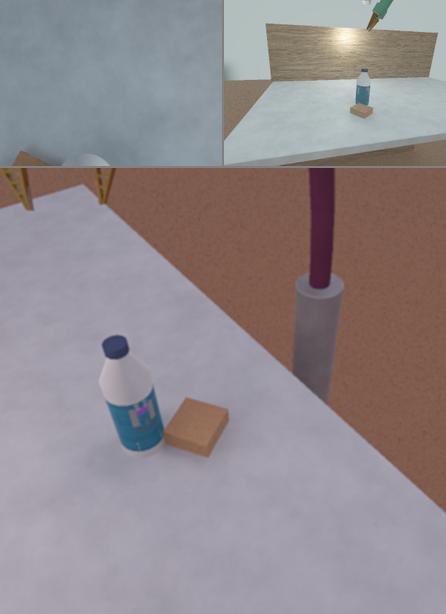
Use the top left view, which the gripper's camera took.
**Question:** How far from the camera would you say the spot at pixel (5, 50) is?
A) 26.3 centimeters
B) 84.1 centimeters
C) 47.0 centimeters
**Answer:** C)

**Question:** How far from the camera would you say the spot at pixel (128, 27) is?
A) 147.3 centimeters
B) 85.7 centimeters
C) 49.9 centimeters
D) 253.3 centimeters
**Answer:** C)

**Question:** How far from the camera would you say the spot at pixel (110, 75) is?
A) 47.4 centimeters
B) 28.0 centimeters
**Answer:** A)

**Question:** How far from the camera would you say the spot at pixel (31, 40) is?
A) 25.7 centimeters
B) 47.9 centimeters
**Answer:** B)

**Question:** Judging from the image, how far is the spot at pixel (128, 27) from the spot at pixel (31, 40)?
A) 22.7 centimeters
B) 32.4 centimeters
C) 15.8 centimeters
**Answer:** C)

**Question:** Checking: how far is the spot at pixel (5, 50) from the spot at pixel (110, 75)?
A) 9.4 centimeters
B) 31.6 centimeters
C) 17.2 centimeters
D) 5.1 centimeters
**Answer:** C)

